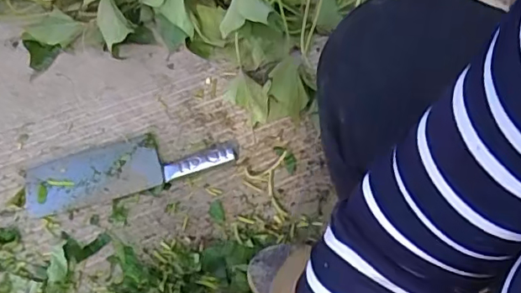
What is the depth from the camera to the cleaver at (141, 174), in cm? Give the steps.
Edge pixels: (25, 196), (235, 142)
Real size across the view ≈ 32.6 cm
Size in the image = √((235 − 25)² + (196 − 142)²) = 217 px
Focal length ≈ 540 px
Distance = focal length × real size ÷ size in the image = 540 × 32.6 ÷ 217 = 81.1 cm
